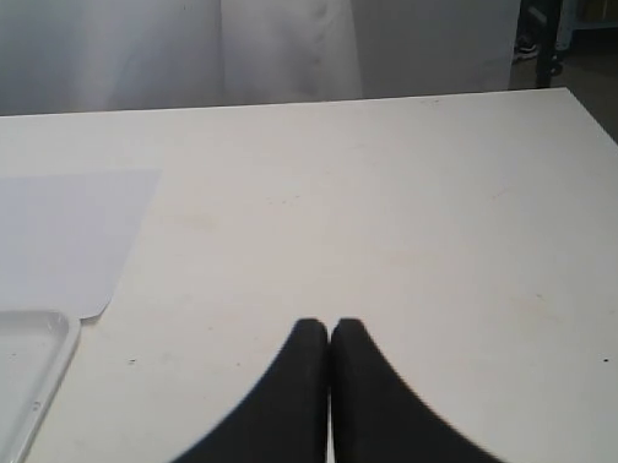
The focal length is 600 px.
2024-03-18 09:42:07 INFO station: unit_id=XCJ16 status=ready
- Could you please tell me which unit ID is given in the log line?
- The unit ID is XCJ16.
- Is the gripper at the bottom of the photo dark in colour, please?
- Yes, the gripper is dark.
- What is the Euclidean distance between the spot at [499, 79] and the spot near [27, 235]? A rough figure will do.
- 0.77 m
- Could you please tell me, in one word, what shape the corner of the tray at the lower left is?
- Rounded
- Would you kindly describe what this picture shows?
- The picture shows a mostly bare, pale tabletop with part of a white tray and a flat, light grey area at the left, and the dark tips of a gripper at the bottom.
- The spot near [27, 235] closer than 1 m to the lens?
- Yep
